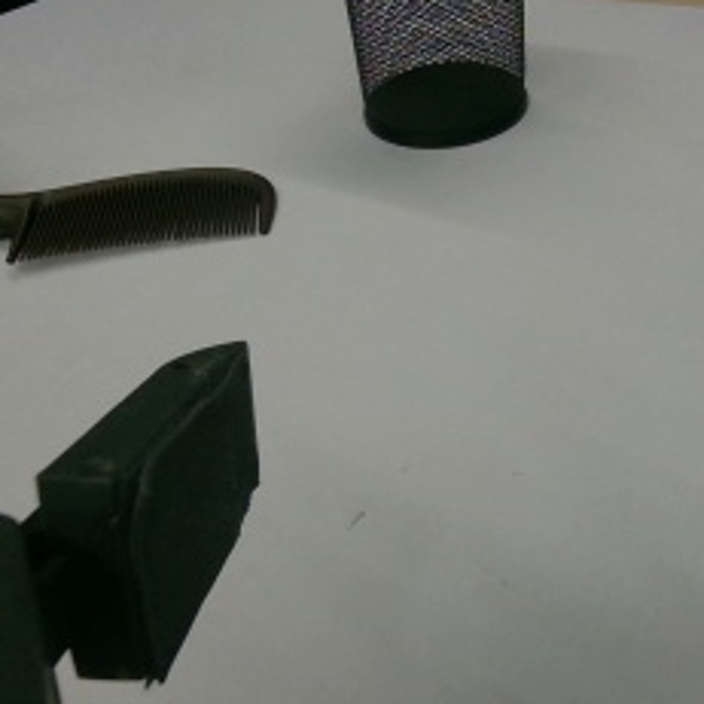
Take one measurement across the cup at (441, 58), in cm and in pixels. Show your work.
Physical size ≈ 7.5 cm
Edge pixels: (357, 61), (521, 57)
Size in pixels = √((521 - 357)² + (61 - 57)²) = 164 px
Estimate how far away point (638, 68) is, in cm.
35.1
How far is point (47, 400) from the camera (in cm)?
21.7
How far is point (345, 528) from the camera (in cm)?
17.4
